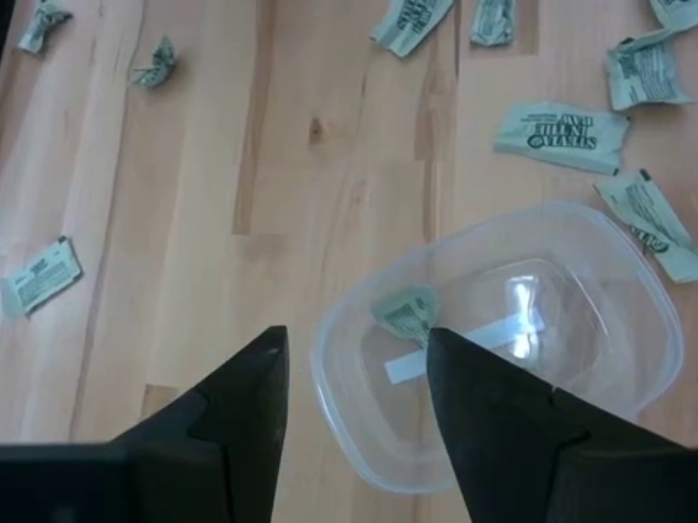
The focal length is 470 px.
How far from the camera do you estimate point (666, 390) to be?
225mm

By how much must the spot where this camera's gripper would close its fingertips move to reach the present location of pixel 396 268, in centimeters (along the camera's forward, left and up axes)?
(15.3, -2.3, 1.7)

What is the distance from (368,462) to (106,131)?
11.09 inches

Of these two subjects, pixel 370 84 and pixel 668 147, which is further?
pixel 370 84

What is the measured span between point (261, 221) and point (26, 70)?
249 mm

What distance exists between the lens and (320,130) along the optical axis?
0.953ft

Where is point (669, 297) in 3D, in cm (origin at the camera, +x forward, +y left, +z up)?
(23.3, -15.2, -1.7)

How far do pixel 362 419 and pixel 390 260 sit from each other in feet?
0.284

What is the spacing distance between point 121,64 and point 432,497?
1.150ft

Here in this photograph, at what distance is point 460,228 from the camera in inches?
10.25

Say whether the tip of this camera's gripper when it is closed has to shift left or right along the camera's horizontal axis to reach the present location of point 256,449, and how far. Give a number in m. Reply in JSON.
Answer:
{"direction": "left", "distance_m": 0.017}

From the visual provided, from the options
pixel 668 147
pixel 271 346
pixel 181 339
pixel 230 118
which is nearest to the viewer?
pixel 271 346

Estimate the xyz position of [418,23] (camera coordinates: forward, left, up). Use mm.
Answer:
(287, -41, 143)

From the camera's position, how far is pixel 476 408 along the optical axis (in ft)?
0.268

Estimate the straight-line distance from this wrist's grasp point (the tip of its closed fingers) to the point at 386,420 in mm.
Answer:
150

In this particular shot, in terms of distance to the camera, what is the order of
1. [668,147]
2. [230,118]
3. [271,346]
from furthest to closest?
1. [230,118]
2. [668,147]
3. [271,346]

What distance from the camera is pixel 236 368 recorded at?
0.081m

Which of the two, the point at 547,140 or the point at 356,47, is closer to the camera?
the point at 547,140

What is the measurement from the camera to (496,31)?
10.85 inches

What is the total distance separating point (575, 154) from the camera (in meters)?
0.253

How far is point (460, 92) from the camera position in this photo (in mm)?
277

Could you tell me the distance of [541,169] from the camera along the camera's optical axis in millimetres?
258

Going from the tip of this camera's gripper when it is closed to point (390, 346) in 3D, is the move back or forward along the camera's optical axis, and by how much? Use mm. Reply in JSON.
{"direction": "forward", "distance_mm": 143}

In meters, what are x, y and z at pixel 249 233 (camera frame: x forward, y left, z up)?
(0.285, 0.061, 0.017)

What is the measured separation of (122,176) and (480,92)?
0.778ft

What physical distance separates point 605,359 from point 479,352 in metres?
0.173

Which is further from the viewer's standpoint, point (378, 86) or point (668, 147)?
point (378, 86)
